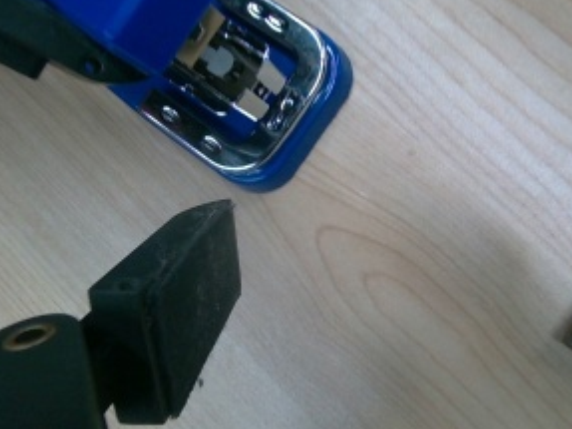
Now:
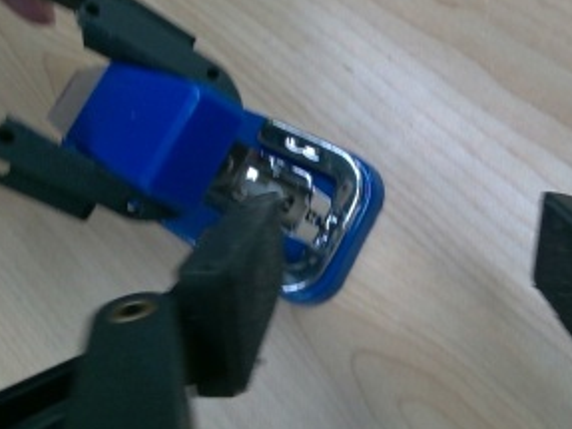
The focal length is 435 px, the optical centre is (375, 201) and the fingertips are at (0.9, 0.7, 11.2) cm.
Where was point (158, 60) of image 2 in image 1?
out of view
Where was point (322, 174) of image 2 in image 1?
[282, 47]
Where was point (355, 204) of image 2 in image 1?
[316, 88]
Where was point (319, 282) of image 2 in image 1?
[273, 164]
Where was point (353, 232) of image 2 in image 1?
[312, 117]
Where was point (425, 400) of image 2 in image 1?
[391, 275]
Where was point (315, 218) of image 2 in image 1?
[267, 95]
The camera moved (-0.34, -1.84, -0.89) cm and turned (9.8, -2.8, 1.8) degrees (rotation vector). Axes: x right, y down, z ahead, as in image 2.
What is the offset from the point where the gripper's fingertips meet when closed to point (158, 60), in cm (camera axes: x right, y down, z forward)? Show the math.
Same point in image 1: out of view, so can't triangulate
Estimated depth ≈ 9.8 cm
Right of the camera = (x - centre x) · depth / focal length = (158 - 375) · 9.8 / 435 = -4.9 cm
Down from the camera = (y - centre y) · depth / focal length = (60 - 201) · 9.8 / 435 = -3.2 cm
Offset = (right, down, depth) - fingertips = (-4.9, -3.2, 9.8) - (0.9, 0.7, 11.2) = (-5.8, -3.9, -1.4) cm
If I closed now, would that point be between the fingertips? no
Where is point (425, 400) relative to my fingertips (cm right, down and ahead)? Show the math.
Same point in image 1: (391, 275)
Lens distortion: small
Corrected for the turn = (391, 275) rotated by (-9.8, 2.8, -1.8) degrees = (417, 354)
Parallax in y = 354 - 400 = -46 px
Pixels from centre = 354 - 201 = 153 px
Depth = (focal length · move down - pixels from centre · move ahead) / parallax = (435 · (-1.84) - 153 · (-0.89)) / (-46) = (-800.4 - (-136.17)) / (-46) = -664.23 / (-46) = 14.4 cm
Right of the camera = (x - centre x) · depth / focal length = (425 - 375) · 14.4 / 435 = 1.7 cm
Down from the camera = (y - centre y) · depth / focal length = (400 - 201) · 14.4 / 435 = 6.6 cm
Offset = (right, down, depth) - fingertips = (1.7, 6.6, 14.4) - (0.9, 0.7, 11.2) = (0.8, 5.9, 3.2) cm
If I closed now, would that point be between the fingertips? no
